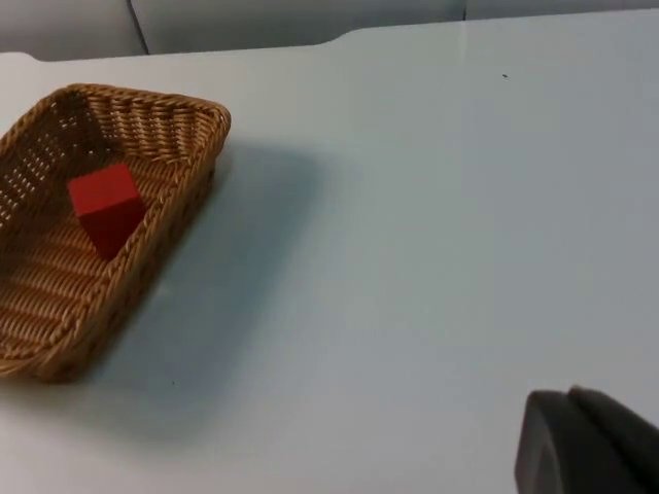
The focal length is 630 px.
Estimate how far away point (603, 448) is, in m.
0.096
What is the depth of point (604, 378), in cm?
42.2
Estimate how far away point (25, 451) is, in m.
0.427
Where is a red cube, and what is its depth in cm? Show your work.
Pixel: (108, 206)
Edge pixels: (81, 224), (140, 196)
Span in pixels = sqrt((140 - 81)^2 + (224 - 196)^2) = 65 px
Actual span ≈ 5.0 cm
Distance = focal length * actual span / span in pixels = 630 * 5.0 / 65 = 48.5 cm
